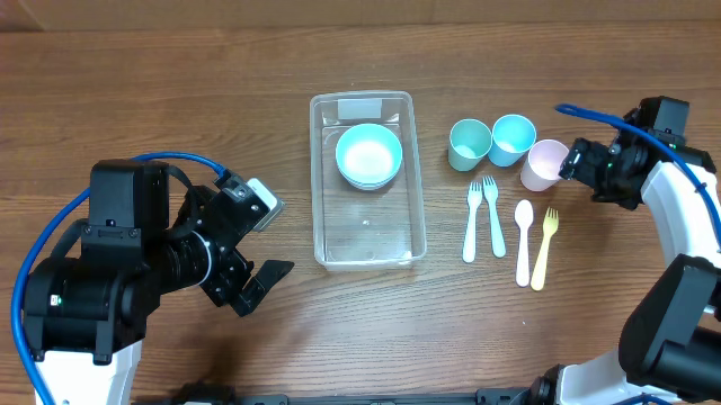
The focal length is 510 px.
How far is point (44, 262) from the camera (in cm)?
37.8
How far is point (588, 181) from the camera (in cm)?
78.4
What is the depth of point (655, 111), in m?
0.678
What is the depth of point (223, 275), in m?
0.523
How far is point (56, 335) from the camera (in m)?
0.362
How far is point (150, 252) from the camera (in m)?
0.452
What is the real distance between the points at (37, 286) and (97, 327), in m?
0.053
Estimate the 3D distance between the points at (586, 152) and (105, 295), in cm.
68.6
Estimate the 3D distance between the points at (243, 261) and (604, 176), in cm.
54.2
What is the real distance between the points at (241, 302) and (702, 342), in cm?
43.9
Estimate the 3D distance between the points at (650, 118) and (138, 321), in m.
0.658
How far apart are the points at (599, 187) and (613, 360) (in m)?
0.310
